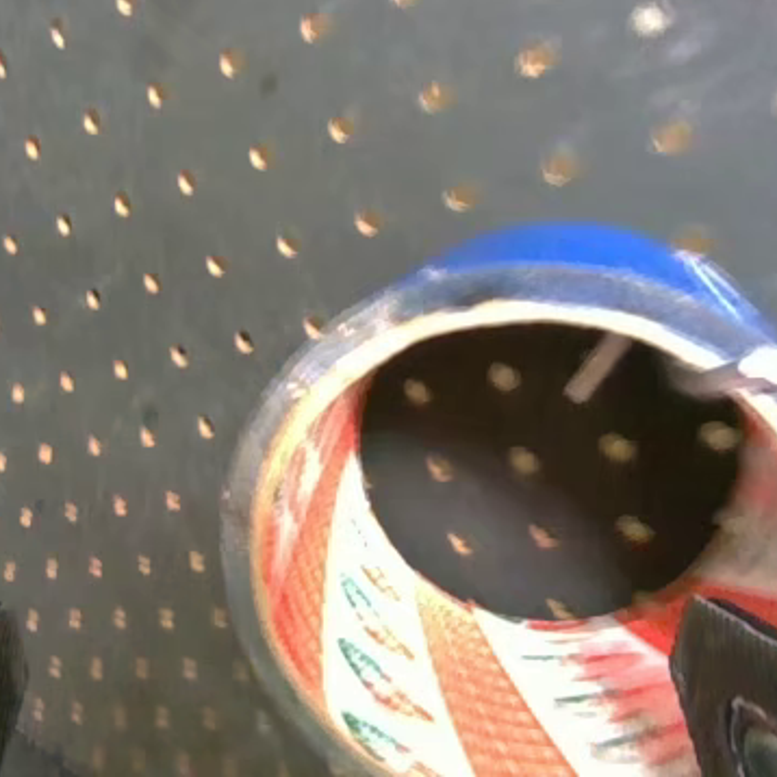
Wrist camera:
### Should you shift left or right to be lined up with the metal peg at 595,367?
The metal peg at 595,367? right.

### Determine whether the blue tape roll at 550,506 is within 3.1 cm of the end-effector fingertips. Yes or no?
No.

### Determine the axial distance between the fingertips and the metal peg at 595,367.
Roughly 5.1 cm.

